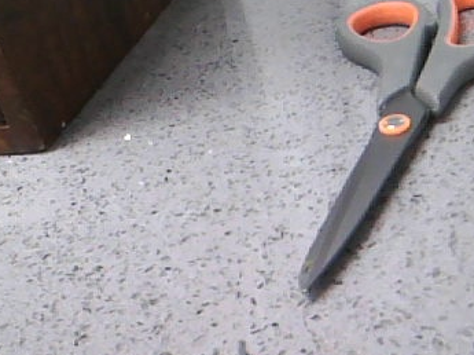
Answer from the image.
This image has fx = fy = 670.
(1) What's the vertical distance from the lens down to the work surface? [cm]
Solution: It's 13.4 cm up.
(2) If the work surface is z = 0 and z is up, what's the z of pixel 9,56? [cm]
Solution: It's 4.4 cm up.
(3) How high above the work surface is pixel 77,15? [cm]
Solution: Its height is 3.6 cm.
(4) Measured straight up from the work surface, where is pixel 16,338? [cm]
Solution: It's 0.0 cm up.
